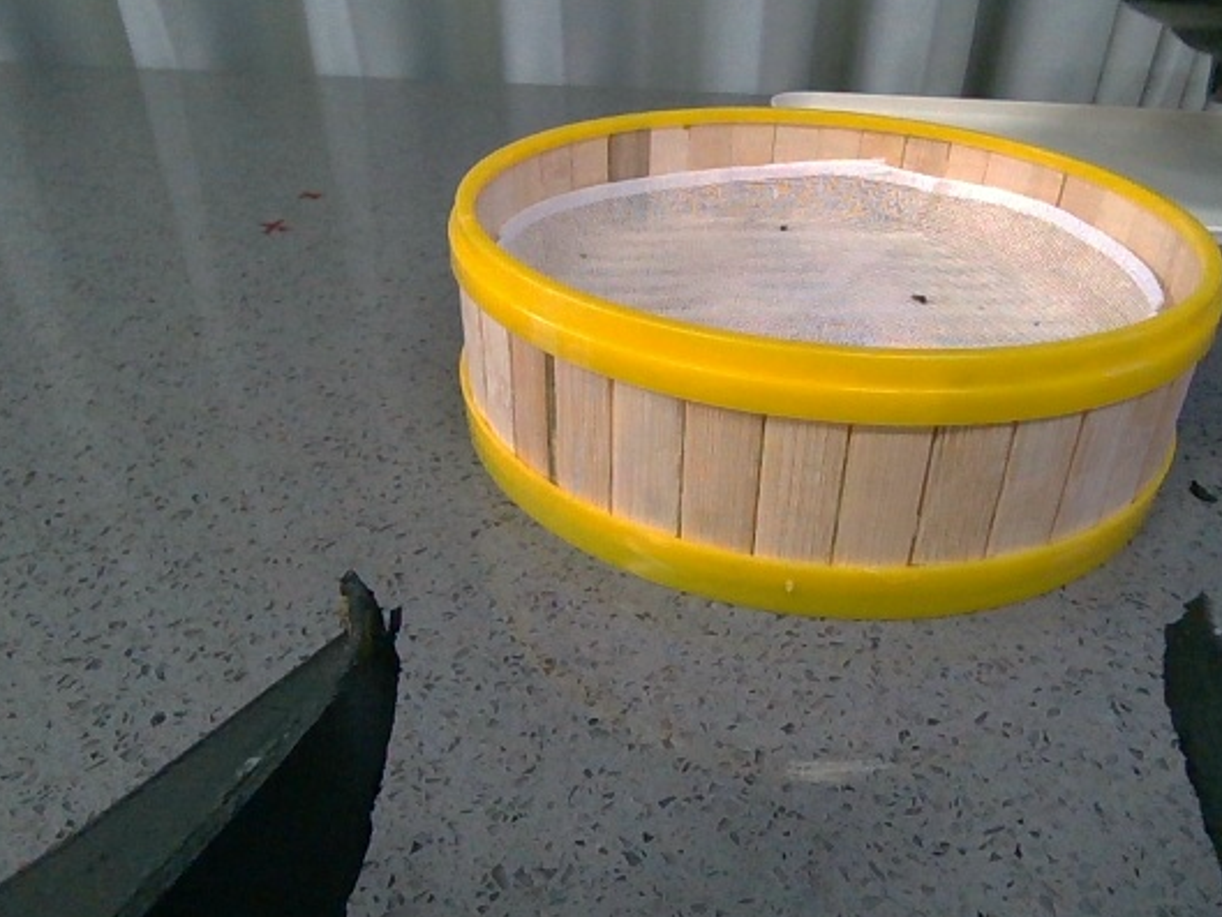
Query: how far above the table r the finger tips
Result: The drop is 2.9 inches.
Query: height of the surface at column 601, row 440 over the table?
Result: Its height is 1.4 inches.
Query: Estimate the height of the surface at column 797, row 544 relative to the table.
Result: Its height is 0.8 inches.
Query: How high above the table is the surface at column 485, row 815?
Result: It's 0.0 inches up.
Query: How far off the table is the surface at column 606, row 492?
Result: Its height is 0.9 inches.
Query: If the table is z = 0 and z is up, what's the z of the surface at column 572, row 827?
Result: It's 0.0 inches up.
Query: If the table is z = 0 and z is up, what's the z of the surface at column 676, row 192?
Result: It's 1.5 inches up.
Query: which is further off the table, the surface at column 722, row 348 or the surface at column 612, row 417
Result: The surface at column 722, row 348 is higher.
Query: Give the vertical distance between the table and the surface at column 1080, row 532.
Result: It's 0.6 inches up.
